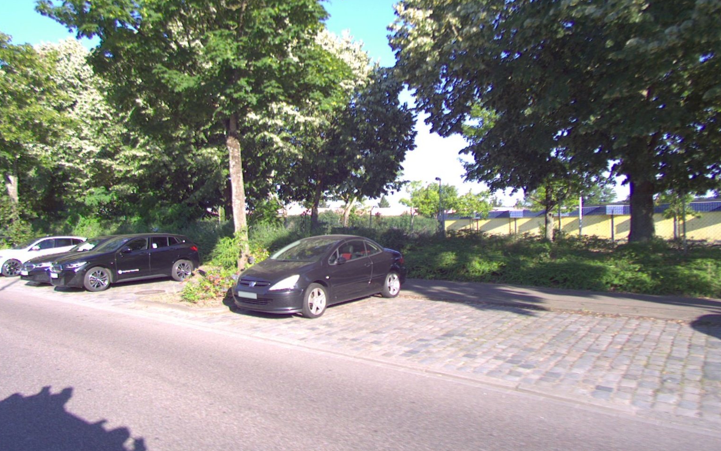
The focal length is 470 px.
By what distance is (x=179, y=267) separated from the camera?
1465 centimetres

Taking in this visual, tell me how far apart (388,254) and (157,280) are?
28.4 ft

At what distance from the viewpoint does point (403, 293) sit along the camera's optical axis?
10.9 meters

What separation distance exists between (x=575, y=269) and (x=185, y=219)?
58.2ft

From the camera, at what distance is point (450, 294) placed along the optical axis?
34.7 feet

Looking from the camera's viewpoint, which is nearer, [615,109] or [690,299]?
[690,299]

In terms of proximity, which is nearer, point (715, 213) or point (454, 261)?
point (454, 261)

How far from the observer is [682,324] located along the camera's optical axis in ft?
24.9

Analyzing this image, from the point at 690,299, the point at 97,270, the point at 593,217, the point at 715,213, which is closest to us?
the point at 690,299

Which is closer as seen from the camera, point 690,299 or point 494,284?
point 690,299

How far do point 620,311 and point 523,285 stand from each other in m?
3.27

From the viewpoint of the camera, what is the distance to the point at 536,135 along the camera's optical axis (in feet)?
48.2

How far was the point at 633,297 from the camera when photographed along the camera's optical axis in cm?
976

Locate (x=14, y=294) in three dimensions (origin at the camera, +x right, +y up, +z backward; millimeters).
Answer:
(-9742, -1904, -12422)

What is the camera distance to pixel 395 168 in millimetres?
20169

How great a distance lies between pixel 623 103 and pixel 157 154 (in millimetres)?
16761

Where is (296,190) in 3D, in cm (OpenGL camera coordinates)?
(-307, 162, -2209)

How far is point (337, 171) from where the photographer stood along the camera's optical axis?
2231 centimetres

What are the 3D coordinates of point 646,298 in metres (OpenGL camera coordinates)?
(5.48, -1.38, -9.60)

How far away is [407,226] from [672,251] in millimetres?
7032

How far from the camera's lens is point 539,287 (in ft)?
36.9

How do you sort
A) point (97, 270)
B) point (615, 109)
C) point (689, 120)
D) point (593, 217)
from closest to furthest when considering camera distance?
1. point (615, 109)
2. point (689, 120)
3. point (97, 270)
4. point (593, 217)

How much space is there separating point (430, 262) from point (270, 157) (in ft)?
31.4
